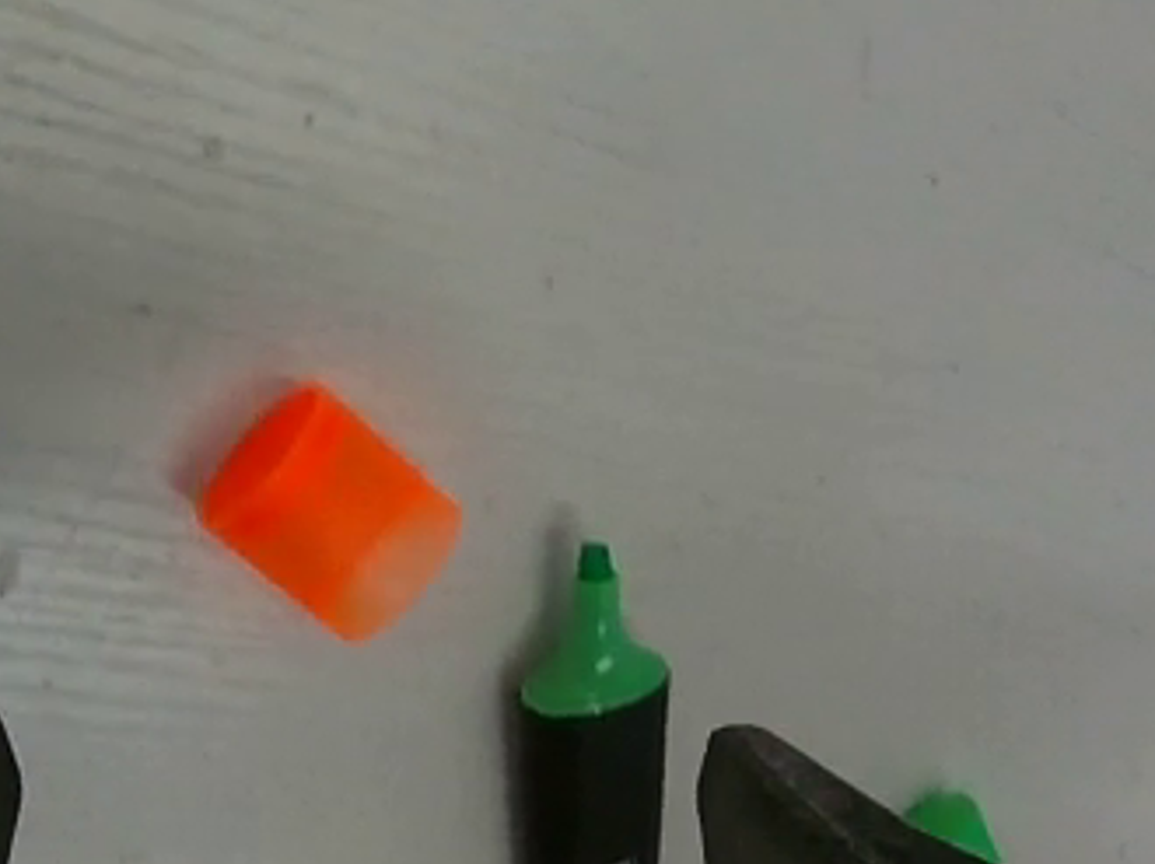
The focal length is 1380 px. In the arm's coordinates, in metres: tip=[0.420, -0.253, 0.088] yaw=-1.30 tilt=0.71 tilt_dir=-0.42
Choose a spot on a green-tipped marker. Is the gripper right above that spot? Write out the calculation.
Green-tipped marker: pixel (593, 704)
Going straight down, the gripper lands at: (159, 578)
Gap right in the picture ≈ 0.067 m
Gap up in the picture ≈ -0.029 m
Picture right, in the arm's axes = (cos(yaw), sin(yaw)) = (cos(-1.30), sin(-1.30)) = (0.267, -0.964)
Picture up, in the arm's axes = (-sin(yaw), cos(yaw)) = (0.964, 0.267)
Move = gap right * picture right + gap up * picture up = 0.067 * (0.267, -0.964) + (-0.029) * (0.964, 0.267) = (-0.010, -0.072) m
Goal = tip + move = (0.420, -0.253) + (-0.010, -0.072) = (0.410, -0.325) m
Length of the move = sqrt((-0.010)^2 + (-0.072)^2) = 0.073 m
Lined up (within 0.02 m)? 0.073 >= 0.02, so no
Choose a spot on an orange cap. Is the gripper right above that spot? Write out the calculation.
Orange cap: pixel (313, 498)
Going straight down, the gripper lands at: (159, 578)
Gap right in the picture ≈ 0.019 m
Gap up in the picture ≈ 0.012 m
Picture right, in the arm's axes = (cos(yaw), sin(yaw)) = (cos(-1.30), sin(-1.30)) = (0.267, -0.964)
Picture up, in the arm's axes = (-sin(yaw), cos(yaw)) = (0.964, 0.267)
Move = gap right * picture right + gap up * picture up = 0.019 * (0.267, -0.964) + 0.012 * (0.964, 0.267) = (0.017, -0.015) m
Goal = tip + move = (0.420, -0.253) + (0.017, -0.015) = (0.437, -0.268) m
Length of the move = sqrt(0.017^2 + (-0.015)^2) = 0.023 m
Lined up (within 0.02 m)? 0.023 >= 0.02, so no
